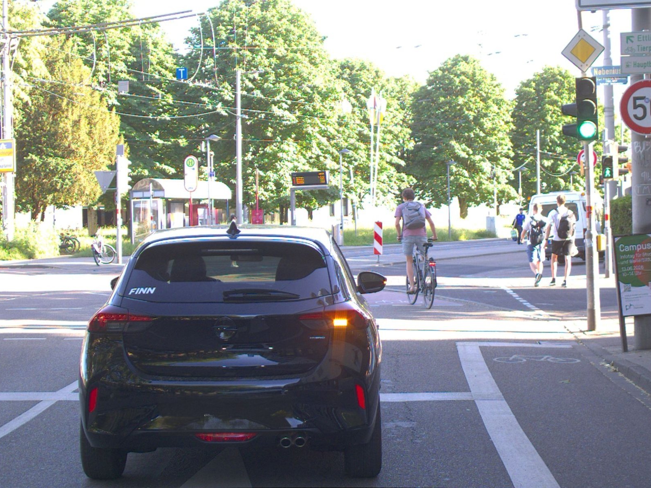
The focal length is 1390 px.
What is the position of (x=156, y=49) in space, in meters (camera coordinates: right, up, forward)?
(-8.87, 10.21, 73.39)

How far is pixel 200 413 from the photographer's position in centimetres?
723

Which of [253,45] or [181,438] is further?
[253,45]

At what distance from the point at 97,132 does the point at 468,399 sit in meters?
50.1

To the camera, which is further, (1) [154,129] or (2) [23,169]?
(1) [154,129]

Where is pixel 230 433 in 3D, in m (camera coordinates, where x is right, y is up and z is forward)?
(-0.49, -0.97, 7.22)

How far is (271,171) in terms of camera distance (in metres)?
65.4

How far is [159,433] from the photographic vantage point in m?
7.11

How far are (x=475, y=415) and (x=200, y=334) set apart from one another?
397 centimetres

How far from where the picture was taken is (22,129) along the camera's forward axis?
5289 cm

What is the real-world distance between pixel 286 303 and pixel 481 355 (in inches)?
319

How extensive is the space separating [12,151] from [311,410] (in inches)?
1856

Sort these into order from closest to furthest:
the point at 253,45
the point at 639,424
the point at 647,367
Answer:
1. the point at 639,424
2. the point at 647,367
3. the point at 253,45

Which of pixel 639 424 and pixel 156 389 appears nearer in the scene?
pixel 156 389

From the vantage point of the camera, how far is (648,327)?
18.6 metres

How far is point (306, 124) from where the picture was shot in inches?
2896

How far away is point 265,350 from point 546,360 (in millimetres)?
7672

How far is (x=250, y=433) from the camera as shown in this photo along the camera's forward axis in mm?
7208

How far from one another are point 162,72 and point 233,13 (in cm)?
925

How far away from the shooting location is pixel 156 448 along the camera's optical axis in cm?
723

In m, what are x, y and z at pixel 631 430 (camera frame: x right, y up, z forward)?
(2.16, -1.31, 9.82)

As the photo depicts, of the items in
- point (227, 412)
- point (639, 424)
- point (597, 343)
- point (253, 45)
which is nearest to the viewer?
point (227, 412)

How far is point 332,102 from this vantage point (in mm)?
72100
